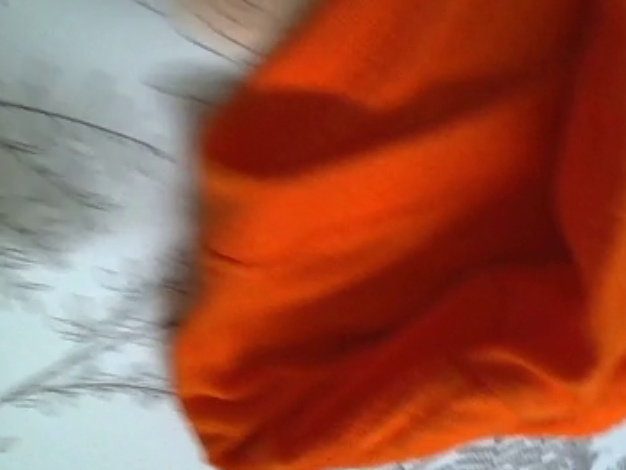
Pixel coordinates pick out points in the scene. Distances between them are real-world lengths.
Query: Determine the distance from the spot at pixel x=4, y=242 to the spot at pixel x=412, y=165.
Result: Best guess: 71 mm.
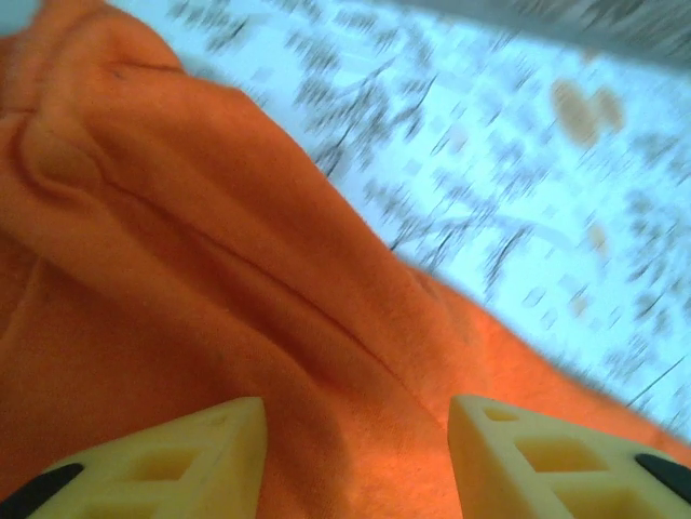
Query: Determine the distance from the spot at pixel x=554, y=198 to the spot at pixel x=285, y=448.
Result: Best guess: 156 mm.
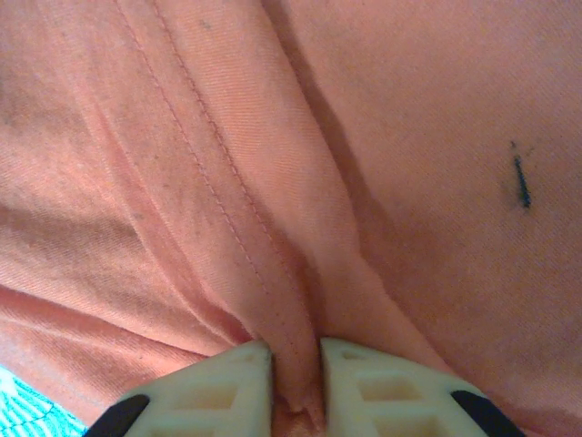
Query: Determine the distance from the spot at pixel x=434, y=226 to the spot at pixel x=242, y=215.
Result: Best guess: 43 mm.
